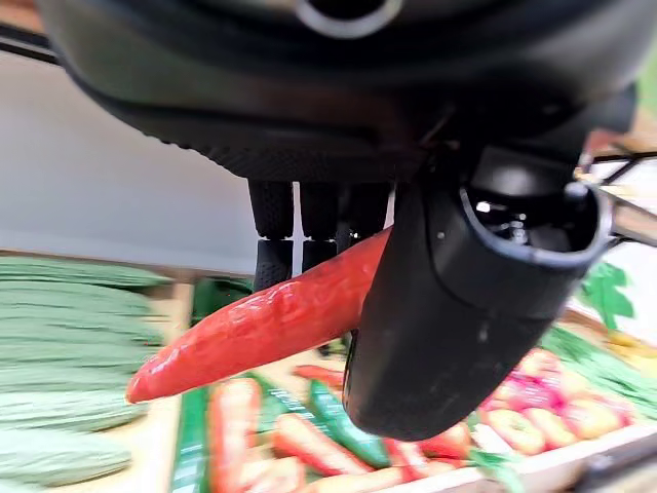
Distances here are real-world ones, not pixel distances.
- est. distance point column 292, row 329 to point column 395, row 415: 4.1 centimetres
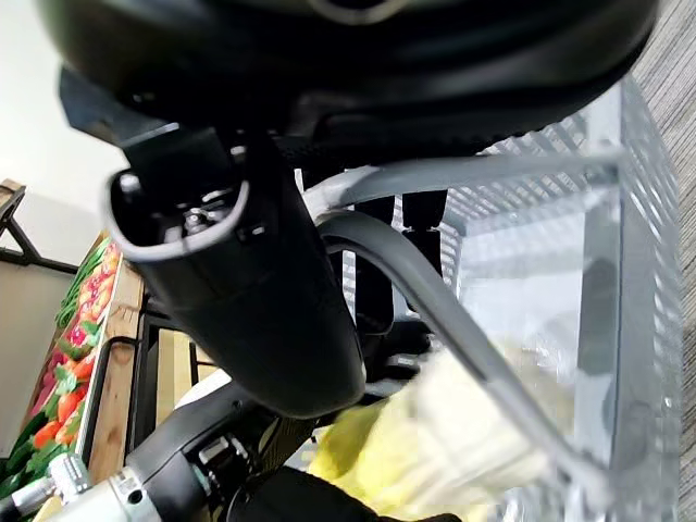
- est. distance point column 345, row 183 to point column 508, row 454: 17.1 centimetres
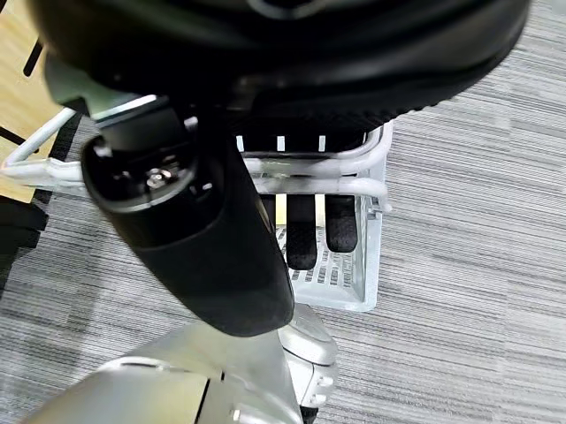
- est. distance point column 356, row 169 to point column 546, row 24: 117.6 centimetres
